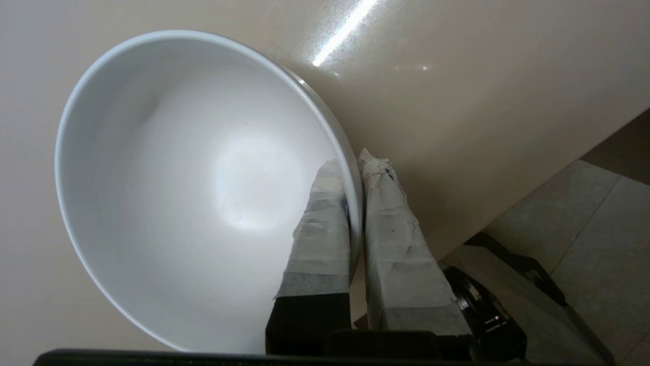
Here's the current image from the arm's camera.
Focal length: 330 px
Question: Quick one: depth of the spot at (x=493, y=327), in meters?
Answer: Approx. 1.054 meters

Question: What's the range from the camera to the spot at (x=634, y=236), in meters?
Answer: Approx. 0.983 meters

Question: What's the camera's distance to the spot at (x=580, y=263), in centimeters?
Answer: Approx. 104.2 centimeters

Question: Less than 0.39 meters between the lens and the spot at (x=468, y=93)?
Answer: Yes

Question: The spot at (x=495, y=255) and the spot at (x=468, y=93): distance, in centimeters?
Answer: Approx. 81.0 centimeters

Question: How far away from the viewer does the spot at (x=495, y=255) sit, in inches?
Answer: Approx. 33.2 inches

